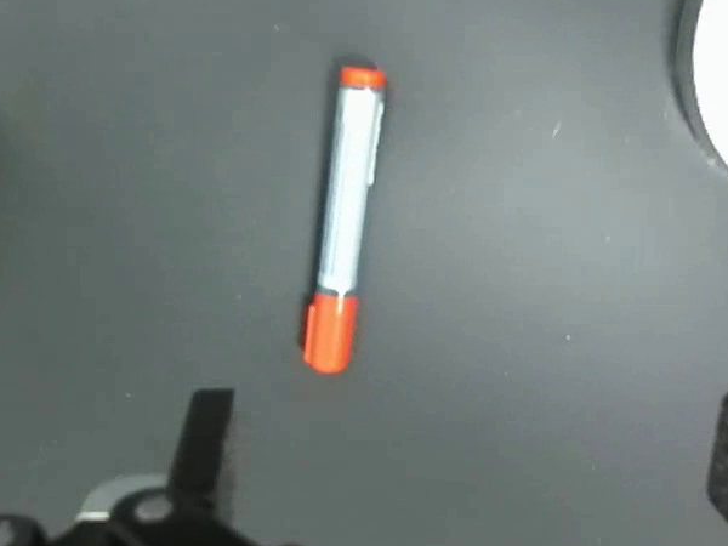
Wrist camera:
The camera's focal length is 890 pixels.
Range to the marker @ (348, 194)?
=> 361 mm
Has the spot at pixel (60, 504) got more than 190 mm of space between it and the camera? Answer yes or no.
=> Yes
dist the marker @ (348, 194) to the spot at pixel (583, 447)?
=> 166 mm
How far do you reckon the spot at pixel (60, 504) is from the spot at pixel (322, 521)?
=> 128 mm
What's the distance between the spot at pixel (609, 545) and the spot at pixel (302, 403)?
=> 167 mm
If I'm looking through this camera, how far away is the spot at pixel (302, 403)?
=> 408 mm
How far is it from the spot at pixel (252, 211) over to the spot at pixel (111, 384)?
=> 106 mm
